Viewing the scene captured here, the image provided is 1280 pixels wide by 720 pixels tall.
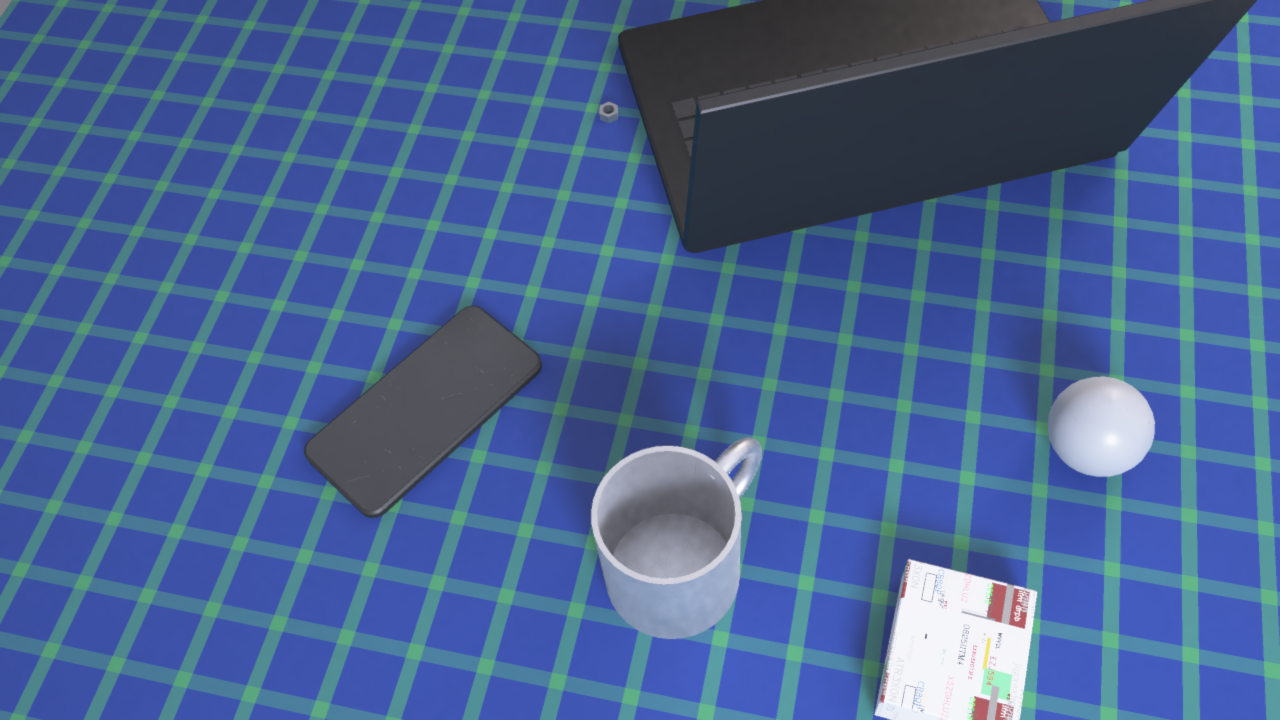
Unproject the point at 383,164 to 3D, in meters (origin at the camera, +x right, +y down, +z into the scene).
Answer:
(-0.183, -0.140, 0.850)

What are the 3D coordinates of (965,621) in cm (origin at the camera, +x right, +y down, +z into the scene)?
(17.0, 13.7, 62.3)

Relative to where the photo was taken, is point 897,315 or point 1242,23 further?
point 1242,23

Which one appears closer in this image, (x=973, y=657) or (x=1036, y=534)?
(x=973, y=657)

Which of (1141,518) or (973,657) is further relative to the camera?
(1141,518)

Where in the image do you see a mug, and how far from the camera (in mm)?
(673,535), 684 mm

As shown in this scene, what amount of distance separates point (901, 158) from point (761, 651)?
1.001ft

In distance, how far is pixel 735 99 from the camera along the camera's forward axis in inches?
23.79

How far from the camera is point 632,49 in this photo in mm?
878

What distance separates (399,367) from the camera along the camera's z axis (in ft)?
2.462

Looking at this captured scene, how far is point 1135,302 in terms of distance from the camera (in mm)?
752

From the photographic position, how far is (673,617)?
0.627 metres

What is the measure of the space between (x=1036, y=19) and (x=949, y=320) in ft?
0.880

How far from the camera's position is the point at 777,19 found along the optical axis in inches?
34.84

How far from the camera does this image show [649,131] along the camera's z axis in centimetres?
83.6

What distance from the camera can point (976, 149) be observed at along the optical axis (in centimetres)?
73.9

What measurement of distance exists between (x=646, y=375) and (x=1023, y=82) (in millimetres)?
279

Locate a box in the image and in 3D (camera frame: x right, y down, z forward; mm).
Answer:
[956, 647], at (164, 149, 616)

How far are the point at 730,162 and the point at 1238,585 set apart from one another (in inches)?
14.32
